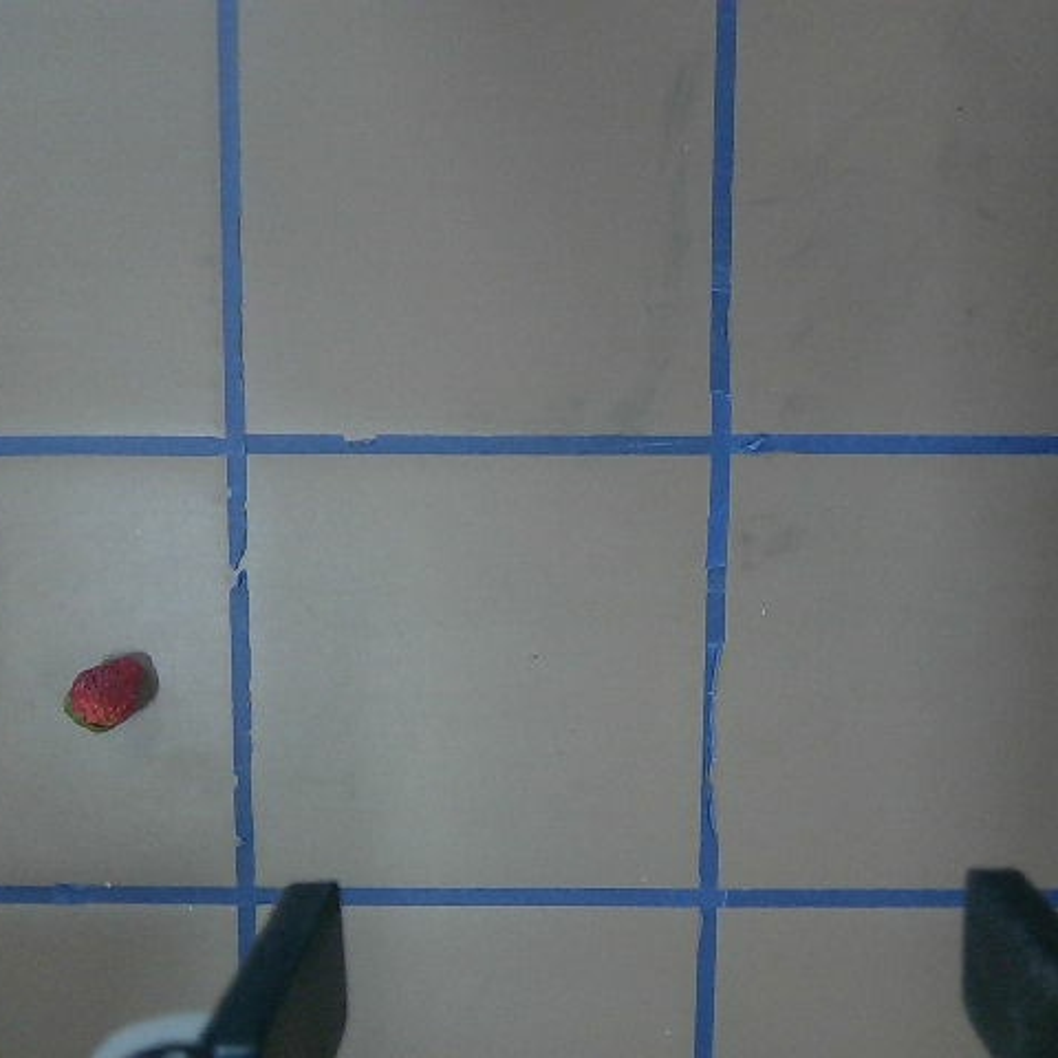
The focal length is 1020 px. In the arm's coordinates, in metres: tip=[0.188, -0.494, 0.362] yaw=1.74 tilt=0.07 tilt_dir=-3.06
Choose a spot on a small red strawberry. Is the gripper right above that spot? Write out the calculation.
Small red strawberry: at (109, 693)
Where the gripper would land: (597, 619)
Offset right in the image ≈ -0.241 m
Offset up in the image ≈ -0.028 m
Image right, in the arm's axes = (cos(yaw), sin(yaw)) = (cos(1.74), sin(1.74)) = (-0.168, 0.986)
Image up, in the arm's axes = (-sin(yaw), cos(yaw)) = (-0.986, -0.168)
Move = offset right * image right + offset up * image up = -0.241 * (-0.168, 0.986) + (-0.028) * (-0.986, -0.168) = (0.068, -0.233) m
New position = tip + move = (0.188, -0.494) + (0.068, -0.233) = (0.256, -0.727) m
Length of the move = sqrt(0.068^2 + (-0.233)^2) = 0.243 m
Lined up (within 0.02 m)? 0.243 >= 0.02, so no
